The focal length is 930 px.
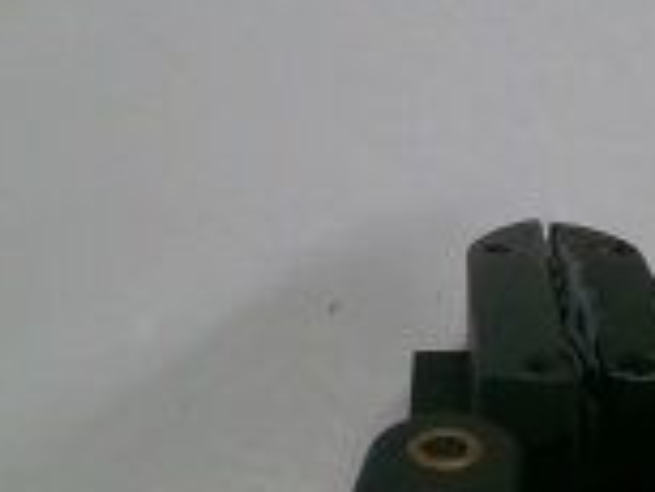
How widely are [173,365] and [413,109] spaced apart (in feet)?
0.15

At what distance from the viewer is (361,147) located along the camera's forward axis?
122 mm

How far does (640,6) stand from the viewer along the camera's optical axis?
13.6cm

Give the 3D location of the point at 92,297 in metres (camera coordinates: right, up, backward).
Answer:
(-0.026, -0.006, -0.109)

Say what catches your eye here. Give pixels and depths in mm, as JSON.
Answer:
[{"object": "white panel", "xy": [194, 57], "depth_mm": 126}]

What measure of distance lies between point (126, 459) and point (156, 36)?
0.06 metres

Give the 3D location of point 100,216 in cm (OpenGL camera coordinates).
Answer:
(-2.6, 0.3, -11.4)

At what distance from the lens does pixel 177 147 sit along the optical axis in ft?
0.39

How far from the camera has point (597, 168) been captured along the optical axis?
0.12 meters

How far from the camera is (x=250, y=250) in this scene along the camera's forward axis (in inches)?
4.49

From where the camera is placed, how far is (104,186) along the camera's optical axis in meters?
0.12

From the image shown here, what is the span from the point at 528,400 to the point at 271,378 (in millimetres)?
39

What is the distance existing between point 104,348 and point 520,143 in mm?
59

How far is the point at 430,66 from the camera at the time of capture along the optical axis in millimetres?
128

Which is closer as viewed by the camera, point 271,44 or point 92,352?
point 92,352

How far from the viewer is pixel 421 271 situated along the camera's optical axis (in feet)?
0.38
